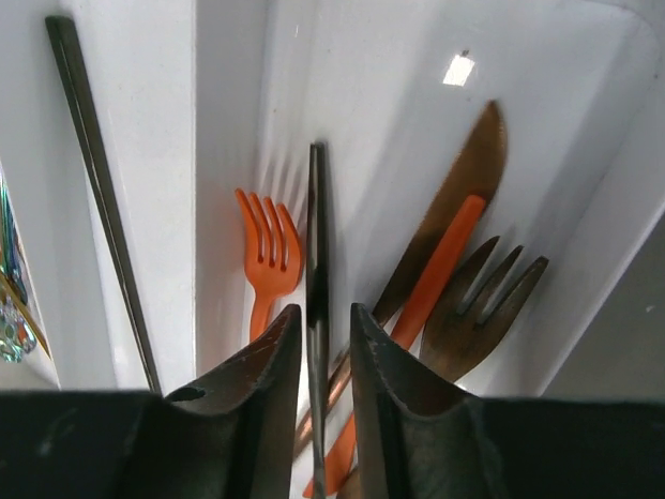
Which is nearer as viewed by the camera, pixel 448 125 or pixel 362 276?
pixel 448 125

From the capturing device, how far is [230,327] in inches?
6.97

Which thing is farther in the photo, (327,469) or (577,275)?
(327,469)

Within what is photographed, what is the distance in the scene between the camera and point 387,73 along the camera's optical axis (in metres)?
0.114

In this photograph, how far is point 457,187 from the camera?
0.120 m

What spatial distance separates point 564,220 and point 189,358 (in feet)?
0.572

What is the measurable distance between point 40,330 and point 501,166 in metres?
0.243

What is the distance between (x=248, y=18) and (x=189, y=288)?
4.40 inches

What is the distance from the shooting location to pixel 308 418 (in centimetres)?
18.2

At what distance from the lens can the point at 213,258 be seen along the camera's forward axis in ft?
0.520

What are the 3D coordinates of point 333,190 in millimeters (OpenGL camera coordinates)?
(0, 19, -135)

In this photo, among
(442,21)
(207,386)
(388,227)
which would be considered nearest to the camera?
(207,386)

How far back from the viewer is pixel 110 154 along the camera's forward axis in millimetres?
165

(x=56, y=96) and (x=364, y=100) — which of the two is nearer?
(x=364, y=100)

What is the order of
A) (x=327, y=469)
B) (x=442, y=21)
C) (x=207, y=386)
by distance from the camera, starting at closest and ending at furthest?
(x=207, y=386) → (x=442, y=21) → (x=327, y=469)

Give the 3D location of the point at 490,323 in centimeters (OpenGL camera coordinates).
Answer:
(5.1, -2.4, -13.3)

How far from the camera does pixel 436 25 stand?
10.4 cm

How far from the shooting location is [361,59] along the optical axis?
4.51 inches

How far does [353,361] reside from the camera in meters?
0.134

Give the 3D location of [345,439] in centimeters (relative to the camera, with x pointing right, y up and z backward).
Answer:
(0.6, -8.4, -18.4)

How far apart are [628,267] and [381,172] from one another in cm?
7.3

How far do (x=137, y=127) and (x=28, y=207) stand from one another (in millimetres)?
51

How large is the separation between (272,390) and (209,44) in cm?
10.6
